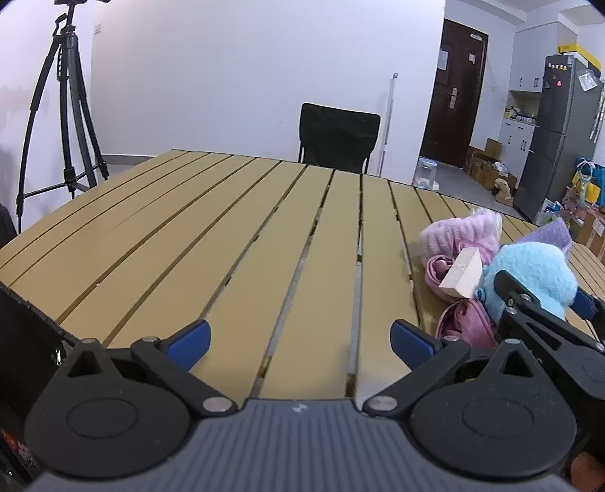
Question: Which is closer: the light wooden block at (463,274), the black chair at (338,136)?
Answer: the light wooden block

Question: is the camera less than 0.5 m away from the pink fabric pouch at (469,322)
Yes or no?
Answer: yes

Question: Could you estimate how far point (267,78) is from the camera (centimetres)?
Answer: 153 cm

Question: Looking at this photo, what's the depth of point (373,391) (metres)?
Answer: 0.17 m

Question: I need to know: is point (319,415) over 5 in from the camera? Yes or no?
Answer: no

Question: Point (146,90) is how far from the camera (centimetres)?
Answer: 167 cm

